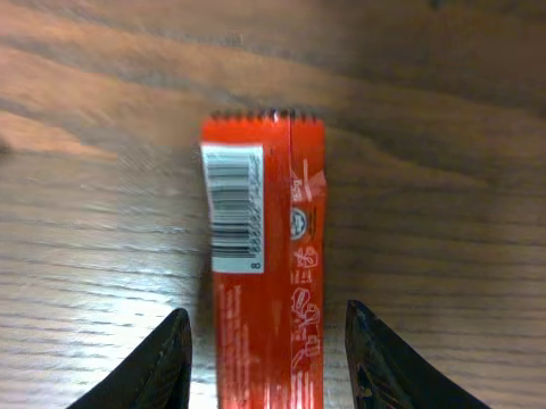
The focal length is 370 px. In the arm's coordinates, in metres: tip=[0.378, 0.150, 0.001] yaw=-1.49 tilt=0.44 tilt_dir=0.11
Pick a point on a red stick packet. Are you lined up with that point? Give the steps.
Red stick packet: pixel (261, 147)
Where the gripper would land: (258, 333)
Error right in the image ~ 0.000 m
Error up in the image ~ 0.049 m
Image right, in the arm's axes = (cos(yaw), sin(yaw)) = (cos(-1.49), sin(-1.49)) = (0.081, -0.997)
Image up, in the arm's axes = (-sin(yaw), cos(yaw)) = (0.997, 0.081)
Move = error right * image right + error up * image up = 0.000 * (0.081, -0.997) + 0.049 * (0.997, 0.081) = (0.049, 0.004) m
Goal = tip + move = (0.378, 0.150) + (0.049, 0.004) = (0.427, 0.154) m
Distance to move = sqrt(0.049**2 + 0.004**2) = 0.049 m
Lined up (within 0.02 m)? 0.049 >= 0.02, so no
